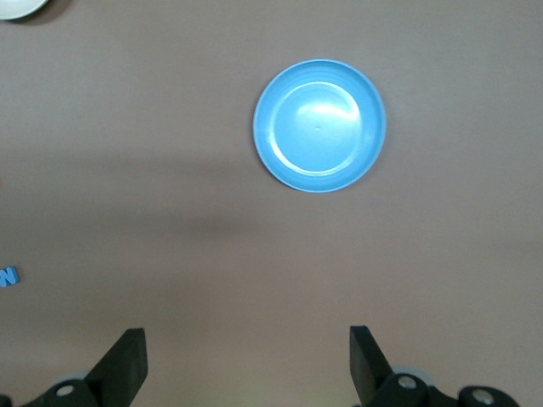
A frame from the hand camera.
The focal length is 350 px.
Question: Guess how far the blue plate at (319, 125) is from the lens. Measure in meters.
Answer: Depth: 0.538 m.

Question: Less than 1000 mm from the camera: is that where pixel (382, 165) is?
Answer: yes

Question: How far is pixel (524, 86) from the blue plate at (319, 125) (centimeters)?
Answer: Estimated: 31.4 cm.

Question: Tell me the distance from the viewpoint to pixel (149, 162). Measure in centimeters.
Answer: Roughly 56.7 cm.

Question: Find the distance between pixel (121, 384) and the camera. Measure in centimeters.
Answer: Roughly 12.2 cm from the viewpoint.

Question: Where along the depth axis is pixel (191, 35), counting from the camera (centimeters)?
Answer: It's roughly 52.2 cm from the lens.

